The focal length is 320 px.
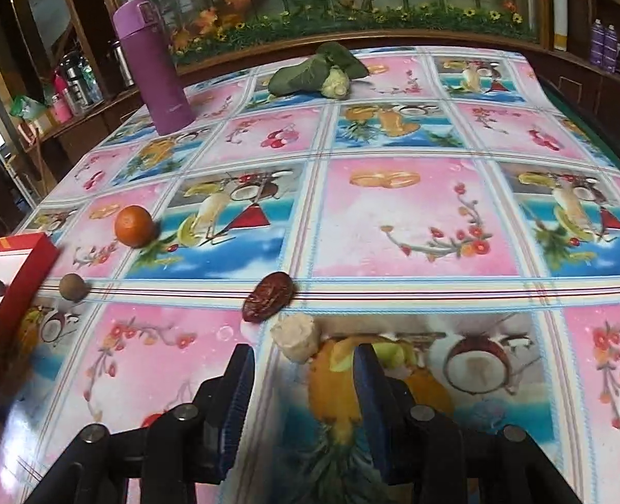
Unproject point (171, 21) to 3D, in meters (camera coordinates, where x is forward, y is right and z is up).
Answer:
(1.066, -0.615, 1.069)

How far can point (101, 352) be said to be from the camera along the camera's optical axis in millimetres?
166

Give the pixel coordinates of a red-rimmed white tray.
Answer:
(3, 305)

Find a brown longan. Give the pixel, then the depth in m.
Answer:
[73,287], 0.196 m

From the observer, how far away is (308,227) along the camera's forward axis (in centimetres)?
21.3

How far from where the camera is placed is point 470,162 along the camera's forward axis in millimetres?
238

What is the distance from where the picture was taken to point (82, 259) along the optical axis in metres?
0.246

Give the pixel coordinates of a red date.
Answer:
(269, 296)

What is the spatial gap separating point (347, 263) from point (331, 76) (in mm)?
300

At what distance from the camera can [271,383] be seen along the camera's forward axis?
0.455 ft

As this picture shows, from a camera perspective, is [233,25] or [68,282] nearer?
[68,282]

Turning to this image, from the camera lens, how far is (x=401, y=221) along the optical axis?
0.201 meters

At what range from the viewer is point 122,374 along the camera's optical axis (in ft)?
0.499

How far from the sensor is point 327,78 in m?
0.371

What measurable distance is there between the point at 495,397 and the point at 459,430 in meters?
0.067

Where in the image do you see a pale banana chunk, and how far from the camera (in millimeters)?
(295, 340), 138 millimeters

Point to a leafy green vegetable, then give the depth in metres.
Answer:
(319, 71), 0.371 metres

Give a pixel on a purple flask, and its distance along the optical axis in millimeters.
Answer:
[153,66], 357 millimeters

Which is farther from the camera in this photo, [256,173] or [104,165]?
[104,165]

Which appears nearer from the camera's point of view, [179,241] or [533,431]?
[533,431]

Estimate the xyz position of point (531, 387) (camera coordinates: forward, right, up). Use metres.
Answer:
(0.110, 0.104, -0.060)

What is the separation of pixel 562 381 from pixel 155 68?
21.05 inches

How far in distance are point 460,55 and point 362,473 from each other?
55.4 cm
